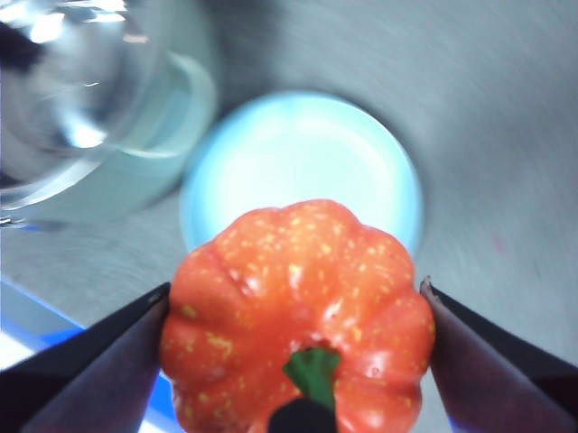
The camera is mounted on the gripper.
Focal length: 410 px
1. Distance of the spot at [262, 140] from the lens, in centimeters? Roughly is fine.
37 centimeters
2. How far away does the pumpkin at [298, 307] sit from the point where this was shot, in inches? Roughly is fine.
4 inches
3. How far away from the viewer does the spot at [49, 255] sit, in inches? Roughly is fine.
16 inches
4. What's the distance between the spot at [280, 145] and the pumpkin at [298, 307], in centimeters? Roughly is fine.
29 centimeters
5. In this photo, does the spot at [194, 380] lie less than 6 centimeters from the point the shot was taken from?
no
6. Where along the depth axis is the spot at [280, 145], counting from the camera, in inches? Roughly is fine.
15 inches
